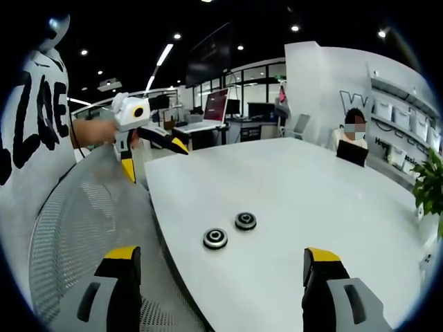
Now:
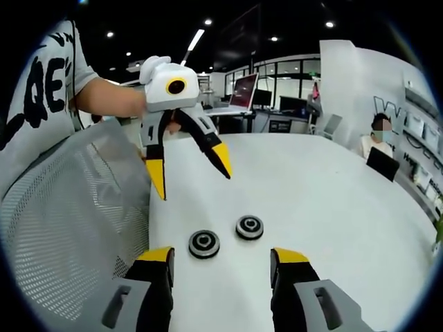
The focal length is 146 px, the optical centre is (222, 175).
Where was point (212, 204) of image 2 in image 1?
[210, 209]
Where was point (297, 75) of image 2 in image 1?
[264, 80]
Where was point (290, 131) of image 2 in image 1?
[261, 136]
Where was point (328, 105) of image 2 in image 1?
[295, 106]
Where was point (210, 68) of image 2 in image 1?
[178, 81]
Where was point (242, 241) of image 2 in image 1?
[242, 231]
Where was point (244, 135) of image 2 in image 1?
[221, 148]
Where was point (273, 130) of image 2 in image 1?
[245, 137]
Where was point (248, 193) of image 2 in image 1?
[236, 196]
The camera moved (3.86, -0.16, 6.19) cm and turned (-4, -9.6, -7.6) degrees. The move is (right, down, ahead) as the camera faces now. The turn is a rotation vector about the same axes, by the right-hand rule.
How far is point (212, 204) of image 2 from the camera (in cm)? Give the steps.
Match in image 1: (210, 209)
Lens distortion: small
With the camera's turn undone = (210, 209) rotated by (4, 9.6, 7.6) degrees = (231, 198)
Shift in x = 231 − 212 = 19 px
Pixels from centre = 231 − 222 = 9 px
Depth = (focal length × move right − pixels from centre × move ahead) ÷ shift = (146 × 3.86 − 9 × 6.19) ÷ 19 = (563.56 − 55.71) ÷ 19 = 507.85 ÷ 19 = 26.7 cm
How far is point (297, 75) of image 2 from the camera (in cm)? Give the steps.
Match in image 1: (264, 80)
Lens distortion: too large to triangulate
Estimated depth ≈ 265.7 cm
